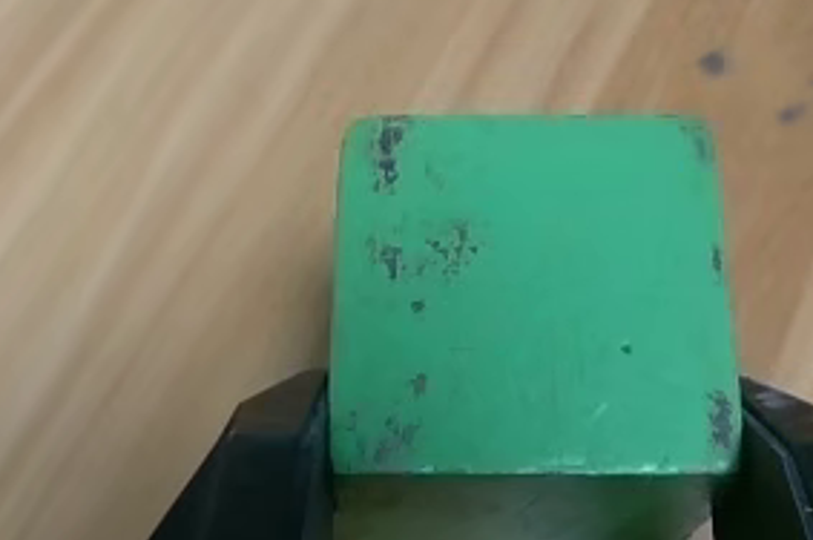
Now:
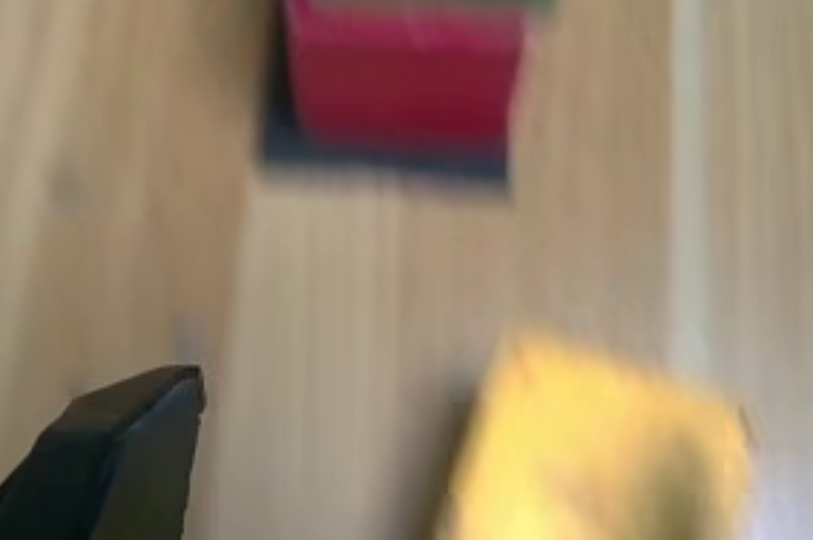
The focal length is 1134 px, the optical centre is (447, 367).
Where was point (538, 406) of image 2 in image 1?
out of view
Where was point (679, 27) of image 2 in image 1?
out of view
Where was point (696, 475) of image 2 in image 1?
out of view
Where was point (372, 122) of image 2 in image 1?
out of view
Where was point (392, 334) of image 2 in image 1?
out of view
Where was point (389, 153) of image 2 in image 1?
out of view
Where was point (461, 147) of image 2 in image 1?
out of view
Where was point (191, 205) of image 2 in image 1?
out of view
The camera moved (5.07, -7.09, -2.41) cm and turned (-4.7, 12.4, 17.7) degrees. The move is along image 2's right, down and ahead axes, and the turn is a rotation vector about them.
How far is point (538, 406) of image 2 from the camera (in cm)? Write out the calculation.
Match in image 1: out of view, so can't triangulate
Estimated depth ≈ 16.5 cm
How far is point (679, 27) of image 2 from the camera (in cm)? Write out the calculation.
Match in image 1: out of view, so can't triangulate
Estimated depth ≈ 23.3 cm
